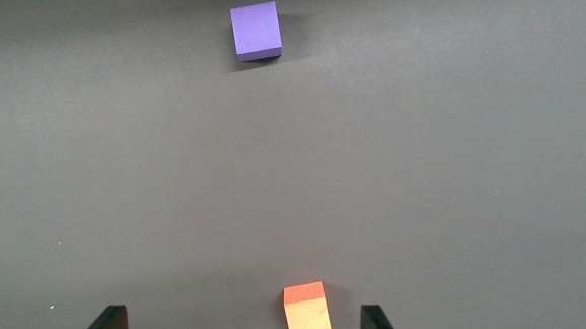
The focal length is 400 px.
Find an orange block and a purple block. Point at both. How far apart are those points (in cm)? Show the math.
Orange block: at (306, 306), depth ≈ 57.2 cm
Purple block: at (256, 28), depth ≈ 53.2 cm
Gap across the image ≈ 39.6 cm
Depth gap = 57.2 - 53.2 = 4.0 cm
Total distance = √(gap across the image² + depth gap²) = √(39.6² + 4.0²) = 39.8 cm
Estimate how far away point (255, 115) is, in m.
0.599
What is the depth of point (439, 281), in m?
0.614
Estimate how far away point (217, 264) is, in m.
0.631
